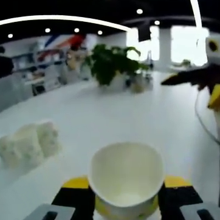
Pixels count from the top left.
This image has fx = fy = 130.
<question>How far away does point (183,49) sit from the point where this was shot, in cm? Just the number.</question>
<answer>435.8</answer>
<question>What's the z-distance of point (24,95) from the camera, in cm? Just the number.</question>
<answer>91.7</answer>
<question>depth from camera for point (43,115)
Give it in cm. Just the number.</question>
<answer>54.1</answer>
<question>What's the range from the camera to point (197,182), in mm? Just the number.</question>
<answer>168</answer>
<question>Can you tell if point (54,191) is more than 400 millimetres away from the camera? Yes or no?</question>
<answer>No</answer>
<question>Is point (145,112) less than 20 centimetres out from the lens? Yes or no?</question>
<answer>No</answer>
